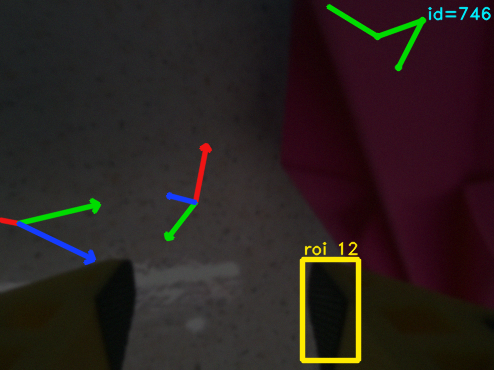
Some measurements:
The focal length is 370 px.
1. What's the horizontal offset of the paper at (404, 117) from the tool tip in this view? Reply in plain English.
Maybe 6.8 cm right.
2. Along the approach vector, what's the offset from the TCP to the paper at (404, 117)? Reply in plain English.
6.0 cm from the fingertips.
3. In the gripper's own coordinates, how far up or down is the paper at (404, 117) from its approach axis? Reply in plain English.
Shift 2.0 cm up to line up.
